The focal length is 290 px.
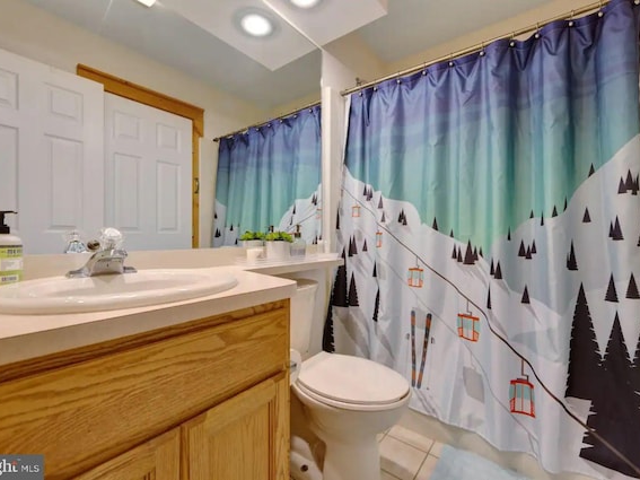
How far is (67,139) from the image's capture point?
900 mm

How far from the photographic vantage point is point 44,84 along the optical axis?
870 mm

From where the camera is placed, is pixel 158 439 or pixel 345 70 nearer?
pixel 158 439

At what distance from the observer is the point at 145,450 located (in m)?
0.55

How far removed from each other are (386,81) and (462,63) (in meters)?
0.39

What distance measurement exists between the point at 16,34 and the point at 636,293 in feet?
7.08

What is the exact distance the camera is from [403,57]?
1984 millimetres

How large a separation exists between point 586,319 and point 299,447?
1.32 m

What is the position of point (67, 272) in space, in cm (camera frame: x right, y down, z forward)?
(-75, 10, 87)

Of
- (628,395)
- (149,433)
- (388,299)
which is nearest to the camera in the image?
(149,433)

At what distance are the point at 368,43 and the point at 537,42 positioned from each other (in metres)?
1.00

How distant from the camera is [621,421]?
1.06 metres

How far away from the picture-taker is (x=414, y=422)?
156 centimetres

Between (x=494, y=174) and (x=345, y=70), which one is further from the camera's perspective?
(x=345, y=70)

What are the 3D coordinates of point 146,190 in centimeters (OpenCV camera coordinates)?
(-63, -18, 106)

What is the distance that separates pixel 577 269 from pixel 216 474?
1.44 m

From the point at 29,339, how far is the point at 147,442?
287 mm

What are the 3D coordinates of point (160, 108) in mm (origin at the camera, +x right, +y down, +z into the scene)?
(-603, -497, 1107)

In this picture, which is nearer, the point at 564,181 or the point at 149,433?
the point at 149,433

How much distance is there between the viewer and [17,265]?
2.43 ft

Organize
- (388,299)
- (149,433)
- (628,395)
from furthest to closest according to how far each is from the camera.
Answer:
(388,299)
(628,395)
(149,433)

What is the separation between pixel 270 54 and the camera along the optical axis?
1.47 m

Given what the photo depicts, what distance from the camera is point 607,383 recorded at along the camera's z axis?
3.55ft
